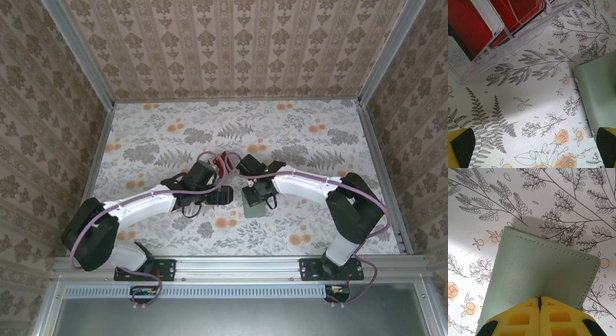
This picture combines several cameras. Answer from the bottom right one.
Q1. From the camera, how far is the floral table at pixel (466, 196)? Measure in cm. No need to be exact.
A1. 11

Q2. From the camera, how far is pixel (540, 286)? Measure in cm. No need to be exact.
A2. 10

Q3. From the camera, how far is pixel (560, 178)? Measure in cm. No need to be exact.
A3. 10

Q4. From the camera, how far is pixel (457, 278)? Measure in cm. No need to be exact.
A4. 13

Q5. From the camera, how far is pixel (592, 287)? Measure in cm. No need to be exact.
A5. 12

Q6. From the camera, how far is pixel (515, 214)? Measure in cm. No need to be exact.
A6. 11

